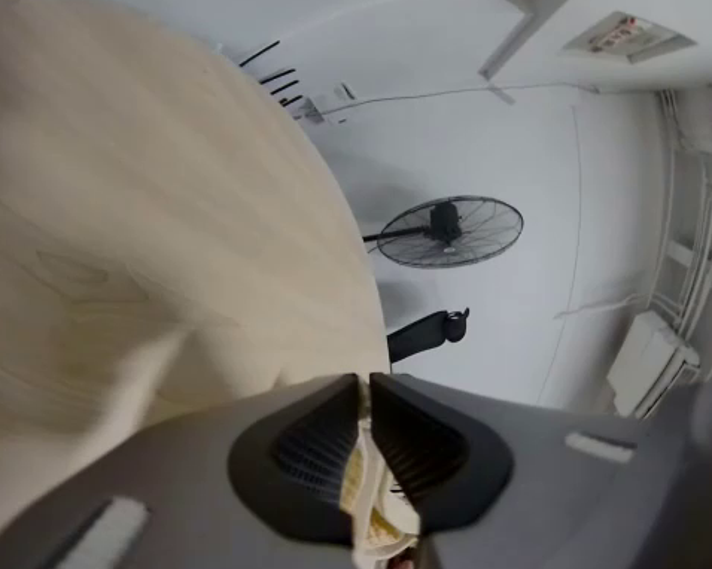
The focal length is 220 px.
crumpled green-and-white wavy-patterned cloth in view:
no
depth order the point at column 303, row 242 vs the point at column 391, row 306 - farther:
the point at column 391, row 306
the point at column 526, row 325 depth (from camera):
163.3 centimeters
the wall fan camera distance:
110.2 centimeters
